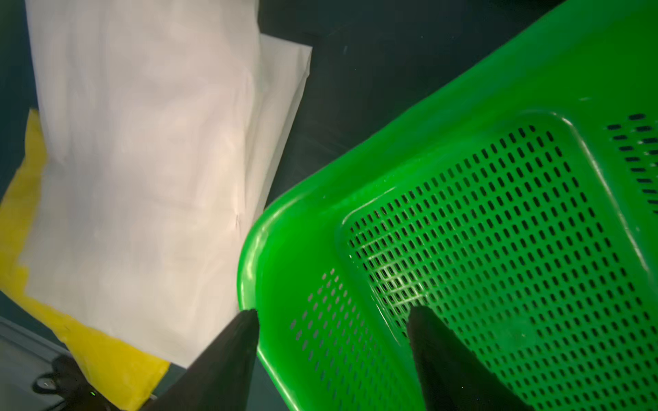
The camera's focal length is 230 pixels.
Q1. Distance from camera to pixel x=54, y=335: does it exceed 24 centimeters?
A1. yes

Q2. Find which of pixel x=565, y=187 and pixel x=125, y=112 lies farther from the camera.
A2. pixel x=125, y=112

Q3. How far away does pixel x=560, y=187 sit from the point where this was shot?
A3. about 15.4 centimeters

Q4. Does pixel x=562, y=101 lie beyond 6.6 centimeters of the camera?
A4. yes

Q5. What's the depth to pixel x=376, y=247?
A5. about 18.9 centimeters

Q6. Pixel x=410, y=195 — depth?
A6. about 17.6 centimeters

